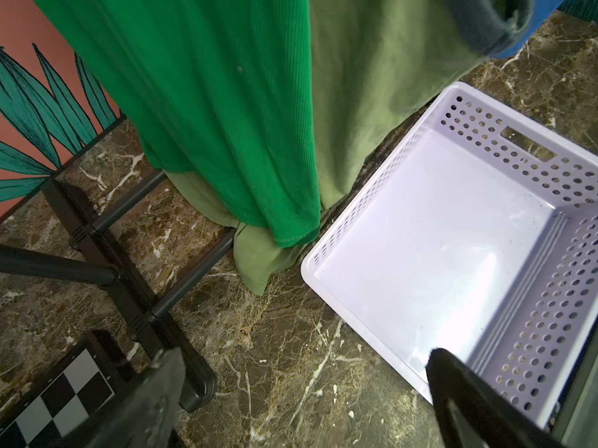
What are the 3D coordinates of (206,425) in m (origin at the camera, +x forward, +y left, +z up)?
(0.316, 0.114, -0.230)

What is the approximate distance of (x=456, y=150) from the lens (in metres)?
0.403

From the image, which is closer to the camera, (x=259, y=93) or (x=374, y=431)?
(x=259, y=93)

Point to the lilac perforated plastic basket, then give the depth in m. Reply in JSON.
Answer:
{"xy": [532, 163], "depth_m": 0.348}

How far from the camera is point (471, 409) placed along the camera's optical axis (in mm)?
73

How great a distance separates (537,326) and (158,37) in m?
0.453

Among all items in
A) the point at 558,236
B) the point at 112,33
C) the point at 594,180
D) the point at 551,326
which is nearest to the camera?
the point at 112,33

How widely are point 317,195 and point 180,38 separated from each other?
0.162 metres

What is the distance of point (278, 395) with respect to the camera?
0.319 meters

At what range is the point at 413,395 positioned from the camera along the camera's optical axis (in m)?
0.309

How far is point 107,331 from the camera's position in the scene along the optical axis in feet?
1.157

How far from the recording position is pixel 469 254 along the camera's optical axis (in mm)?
354

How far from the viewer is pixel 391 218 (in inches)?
14.82

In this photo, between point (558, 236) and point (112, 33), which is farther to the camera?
point (558, 236)

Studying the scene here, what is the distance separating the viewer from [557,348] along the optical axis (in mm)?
255

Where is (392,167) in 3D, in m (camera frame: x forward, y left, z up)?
(0.351, -0.132, 0.076)

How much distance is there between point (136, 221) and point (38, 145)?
0.707ft

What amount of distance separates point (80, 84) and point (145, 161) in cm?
15.7
